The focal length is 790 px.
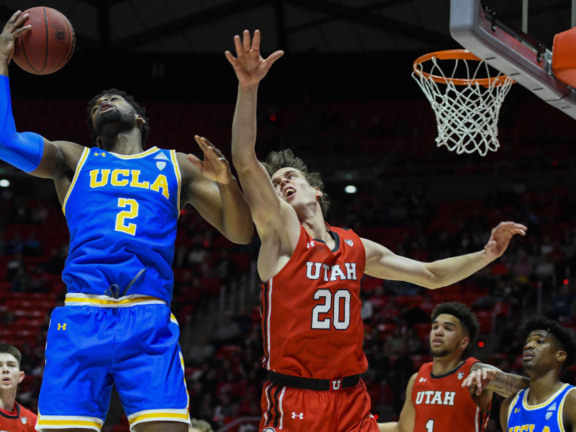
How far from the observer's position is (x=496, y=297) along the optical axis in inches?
537

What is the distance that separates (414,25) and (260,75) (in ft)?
55.4

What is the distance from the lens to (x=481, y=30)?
4496 millimetres

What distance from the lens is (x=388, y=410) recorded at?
11.3 m

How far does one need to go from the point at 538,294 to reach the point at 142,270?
10.8 metres

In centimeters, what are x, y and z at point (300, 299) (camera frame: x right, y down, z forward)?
(6, 41, 393)

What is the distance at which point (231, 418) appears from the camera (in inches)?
458

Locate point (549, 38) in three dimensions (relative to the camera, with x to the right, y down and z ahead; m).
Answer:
(1.81, -1.24, 5.51)

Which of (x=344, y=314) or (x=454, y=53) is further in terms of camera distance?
(x=454, y=53)

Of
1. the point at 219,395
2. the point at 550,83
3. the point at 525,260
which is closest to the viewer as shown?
the point at 550,83

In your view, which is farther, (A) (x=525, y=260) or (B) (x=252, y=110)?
(A) (x=525, y=260)

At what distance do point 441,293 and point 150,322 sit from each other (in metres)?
11.8

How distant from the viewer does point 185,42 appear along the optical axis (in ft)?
70.1

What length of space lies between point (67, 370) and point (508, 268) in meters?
12.5

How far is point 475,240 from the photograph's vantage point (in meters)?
15.7

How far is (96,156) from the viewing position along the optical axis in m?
3.74

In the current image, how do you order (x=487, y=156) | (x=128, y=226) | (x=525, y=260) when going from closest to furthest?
(x=128, y=226)
(x=525, y=260)
(x=487, y=156)

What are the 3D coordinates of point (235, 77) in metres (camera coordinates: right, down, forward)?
(-1.41, -3.68, 21.04)

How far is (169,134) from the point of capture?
21.8 metres

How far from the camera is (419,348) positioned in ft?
40.7

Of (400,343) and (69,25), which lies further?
(400,343)

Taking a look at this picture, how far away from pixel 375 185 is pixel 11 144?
1656 centimetres

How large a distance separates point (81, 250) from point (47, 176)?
56 centimetres
